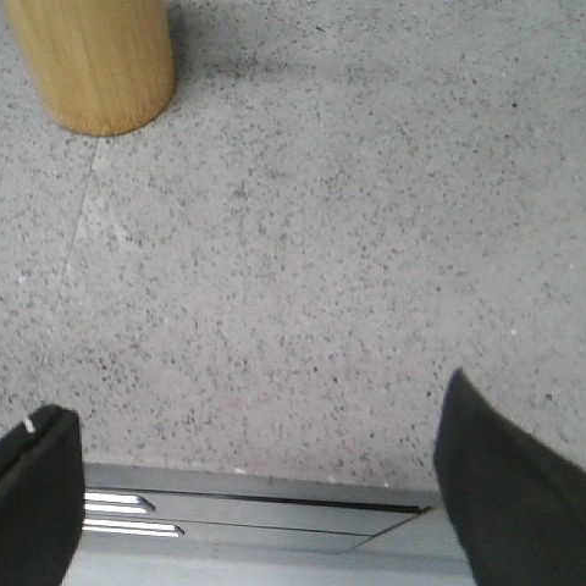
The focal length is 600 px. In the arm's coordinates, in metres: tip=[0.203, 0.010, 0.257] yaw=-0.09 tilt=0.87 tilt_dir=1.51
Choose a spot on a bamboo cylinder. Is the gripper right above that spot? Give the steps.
Bamboo cylinder: at (97, 55)
Spot straight below the gripper: (272, 535)
Offset right in the picture ≈ -0.076 m
Offset up in the picture ≈ 0.209 m
Picture right, in the arm's axes = (cos(yaw), sin(yaw)) = (cos(-0.09), sin(-0.09)) = (0.996, -0.090)
Picture up, in the arm's axes = (-sin(yaw), cos(yaw)) = (0.090, 0.996)
Move = offset right × picture right + offset up × picture up = -0.076 × (0.996, -0.090) + 0.209 × (0.090, 0.996) = (-0.057, 0.215) m
Goal = tip + move = (0.203, 0.010) + (-0.057, 0.215) = (0.146, 0.225) m
Length of the move = √((-0.057)² + 0.215²) = 0.222 m
Lined up (within 0.02 m)? 0.222 ≥ 0.02, so no
